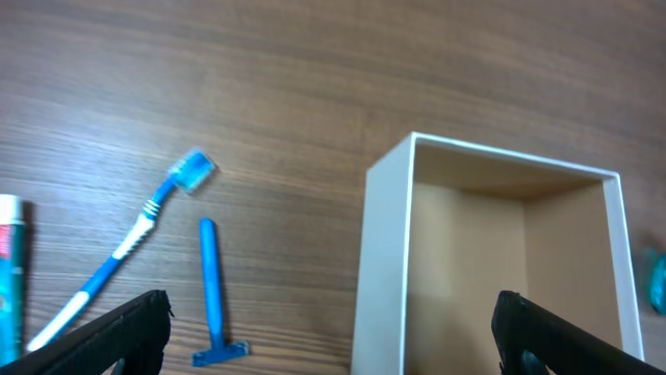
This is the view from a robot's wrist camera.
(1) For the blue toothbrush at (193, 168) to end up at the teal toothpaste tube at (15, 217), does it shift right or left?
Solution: left
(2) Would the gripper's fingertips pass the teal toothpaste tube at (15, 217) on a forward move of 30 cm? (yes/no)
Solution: yes
